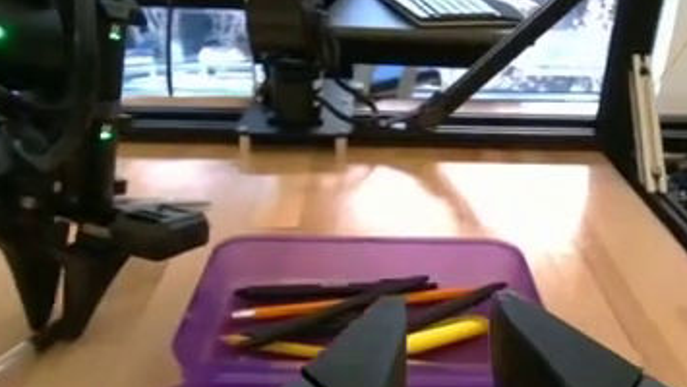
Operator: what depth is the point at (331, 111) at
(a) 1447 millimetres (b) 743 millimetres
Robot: b
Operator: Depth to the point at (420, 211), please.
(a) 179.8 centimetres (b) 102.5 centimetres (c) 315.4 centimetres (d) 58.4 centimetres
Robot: d
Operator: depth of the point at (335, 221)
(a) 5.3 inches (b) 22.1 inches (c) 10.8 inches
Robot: b
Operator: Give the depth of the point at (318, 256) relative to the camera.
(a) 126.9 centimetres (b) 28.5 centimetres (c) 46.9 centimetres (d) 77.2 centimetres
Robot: c
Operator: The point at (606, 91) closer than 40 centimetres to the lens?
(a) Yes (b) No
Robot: b
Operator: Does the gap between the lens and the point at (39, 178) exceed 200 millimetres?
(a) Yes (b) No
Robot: a
